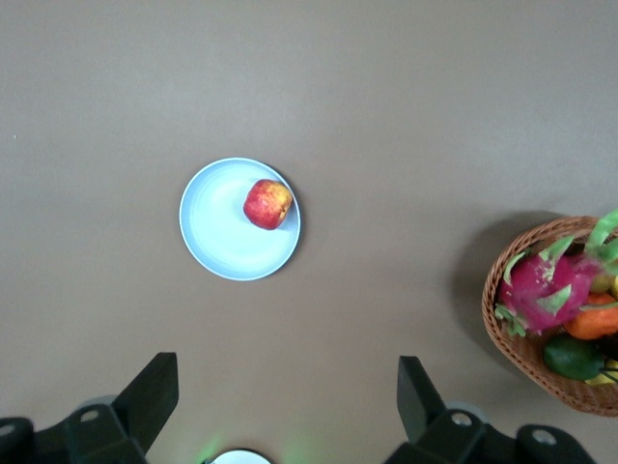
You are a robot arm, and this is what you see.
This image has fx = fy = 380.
How far left or right, up or down, and forward or back must the fingertips move to reach the red apple in mm?

Left 52 millimetres; up 74 millimetres; forward 378 millimetres

Fingertips to the pink dragon fruit: how far in mm?

434 millimetres

